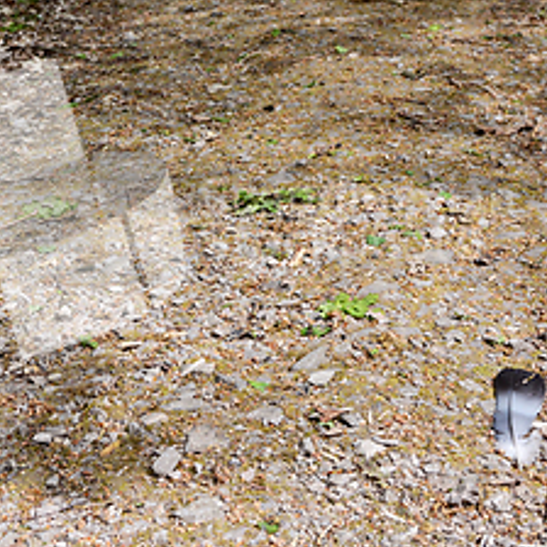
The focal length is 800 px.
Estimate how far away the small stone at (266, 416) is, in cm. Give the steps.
Edges: (248, 417), (284, 417)
Actual size ≈ 11.0 cm
Apparent size = 284 - 248 = 36 px
Depth = focal length × actual size / apparent size = 800 × 11.0 / 36 = 244.4 cm
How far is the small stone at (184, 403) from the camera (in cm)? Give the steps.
Edges: (163, 405), (206, 405)
Actual size ≈ 13.4 cm
Apparent size = 206 - 163 = 43 px
Depth = focal length × actual size / apparent size = 800 × 13.4 / 43 = 249.3 cm
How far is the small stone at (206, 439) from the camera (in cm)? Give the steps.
Edges: (185, 439), (222, 439)
Actual size ≈ 11.0 cm
Apparent size = 222 - 185 = 37 px
Depth = focal length × actual size / apparent size = 800 × 11.0 / 37 = 237.8 cm
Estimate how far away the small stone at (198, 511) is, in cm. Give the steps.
Edges: (179, 520), (222, 502)
Actual size ≈ 12.3 cm
Apparent size = √((222 - 179)² + (520 - 502)²) = 47 px
Depth = focal length × actual size / apparent size = 800 × 12.3 / 47 = 209.4 cm
